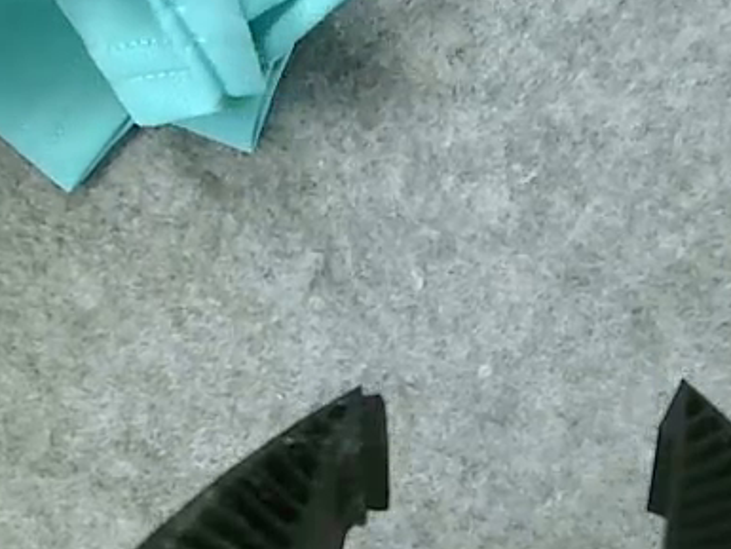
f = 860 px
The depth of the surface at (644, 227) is 0.23 meters.
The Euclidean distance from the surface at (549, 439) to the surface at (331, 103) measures 0.11 meters.
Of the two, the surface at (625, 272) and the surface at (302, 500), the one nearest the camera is the surface at (302, 500).
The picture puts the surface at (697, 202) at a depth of 0.23 meters.
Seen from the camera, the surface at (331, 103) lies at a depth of 0.22 meters.
